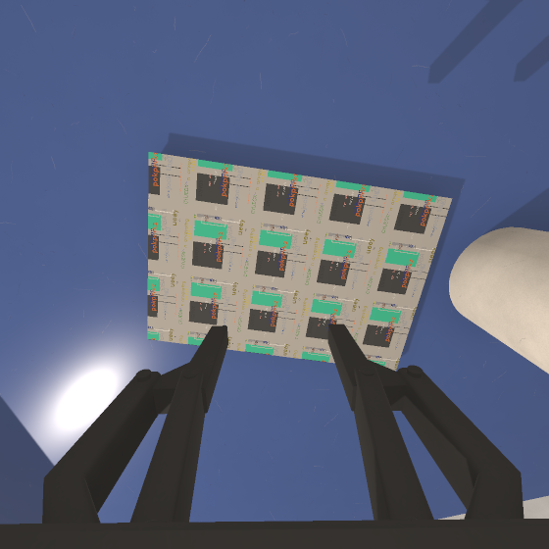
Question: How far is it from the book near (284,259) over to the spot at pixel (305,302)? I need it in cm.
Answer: Around 4.2 centimetres.

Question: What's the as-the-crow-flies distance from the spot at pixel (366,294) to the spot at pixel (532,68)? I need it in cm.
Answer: Around 19.8 centimetres.

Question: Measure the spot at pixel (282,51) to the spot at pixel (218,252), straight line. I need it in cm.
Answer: Around 15.0 centimetres.

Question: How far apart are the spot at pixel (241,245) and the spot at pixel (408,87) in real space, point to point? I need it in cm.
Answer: Around 16.8 centimetres.

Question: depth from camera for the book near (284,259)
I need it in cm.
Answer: Around 22.3 centimetres.

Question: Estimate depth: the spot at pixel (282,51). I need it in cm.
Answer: Around 19.2 centimetres.

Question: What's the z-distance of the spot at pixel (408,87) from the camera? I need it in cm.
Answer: Around 19.8 centimetres.

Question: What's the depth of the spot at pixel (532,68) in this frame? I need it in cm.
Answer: Around 19.4 centimetres.

